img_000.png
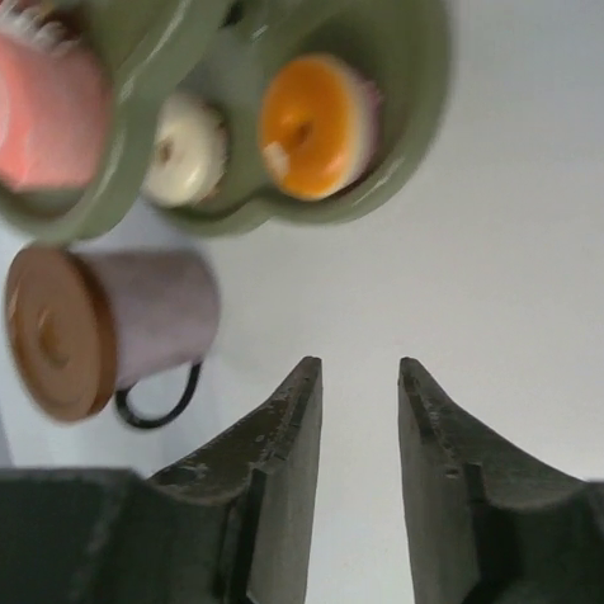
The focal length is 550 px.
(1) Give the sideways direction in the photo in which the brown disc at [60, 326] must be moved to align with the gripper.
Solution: right
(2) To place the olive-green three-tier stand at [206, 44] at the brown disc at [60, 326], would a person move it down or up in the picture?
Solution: down
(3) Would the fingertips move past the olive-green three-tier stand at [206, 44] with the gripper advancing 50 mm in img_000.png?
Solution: no
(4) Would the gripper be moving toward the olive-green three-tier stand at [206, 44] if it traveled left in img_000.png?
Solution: yes
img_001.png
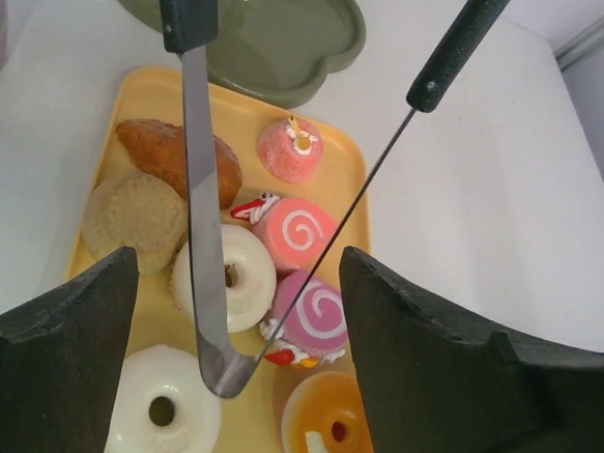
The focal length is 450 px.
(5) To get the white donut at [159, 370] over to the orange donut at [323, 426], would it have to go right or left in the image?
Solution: right
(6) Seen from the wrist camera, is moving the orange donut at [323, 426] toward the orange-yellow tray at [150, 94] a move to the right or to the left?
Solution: left
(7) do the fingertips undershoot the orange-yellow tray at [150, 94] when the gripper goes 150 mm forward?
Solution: yes
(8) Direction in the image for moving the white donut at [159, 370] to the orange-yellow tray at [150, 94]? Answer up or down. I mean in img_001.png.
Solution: up
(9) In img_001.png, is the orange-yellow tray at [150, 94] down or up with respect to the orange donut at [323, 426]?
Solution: up
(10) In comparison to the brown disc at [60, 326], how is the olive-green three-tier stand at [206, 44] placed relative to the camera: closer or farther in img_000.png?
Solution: closer
